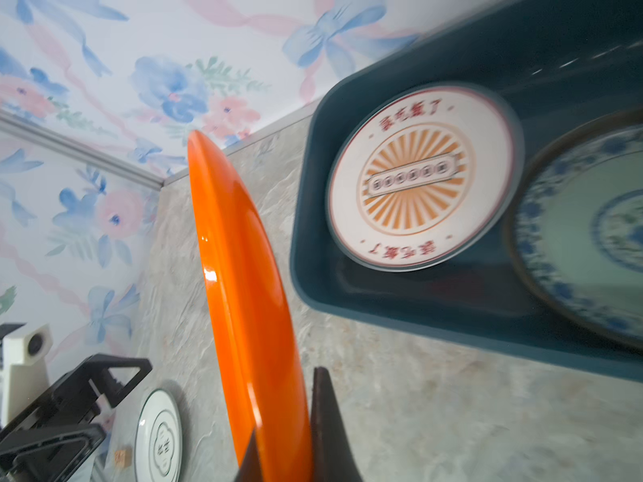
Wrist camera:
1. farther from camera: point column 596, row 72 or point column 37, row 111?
Point column 37, row 111
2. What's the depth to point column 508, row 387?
0.241 m
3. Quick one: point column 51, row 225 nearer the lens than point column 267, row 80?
Nope
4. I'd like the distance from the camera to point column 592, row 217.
0.221 m
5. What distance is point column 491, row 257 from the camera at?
0.262 m
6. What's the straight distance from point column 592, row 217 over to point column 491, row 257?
0.066 m
